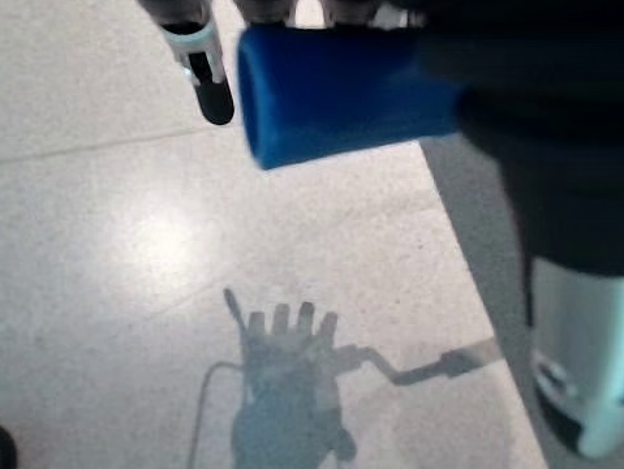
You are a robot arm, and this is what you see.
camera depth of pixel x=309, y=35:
95 mm
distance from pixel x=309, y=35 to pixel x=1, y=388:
355 mm
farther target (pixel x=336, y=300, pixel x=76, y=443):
pixel x=336, y=300
